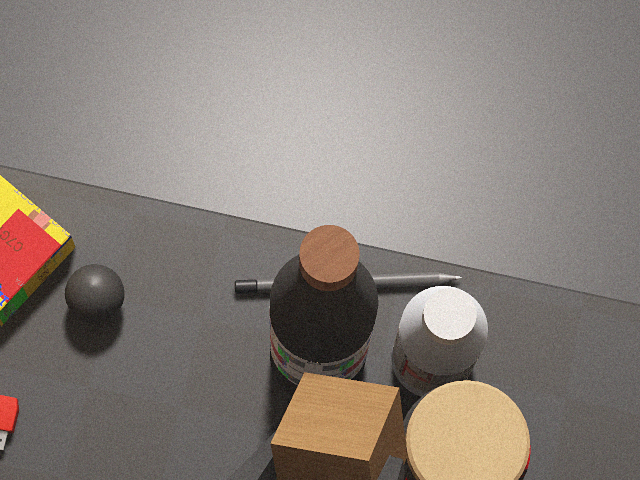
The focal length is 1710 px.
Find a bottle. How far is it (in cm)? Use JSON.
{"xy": [438, 339], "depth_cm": 96.9}
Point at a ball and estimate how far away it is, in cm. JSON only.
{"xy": [94, 293], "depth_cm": 104.5}
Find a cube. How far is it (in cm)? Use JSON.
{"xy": [338, 430], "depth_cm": 84.8}
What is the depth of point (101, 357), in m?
1.070
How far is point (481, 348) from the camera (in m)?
0.996
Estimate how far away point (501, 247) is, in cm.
197.1
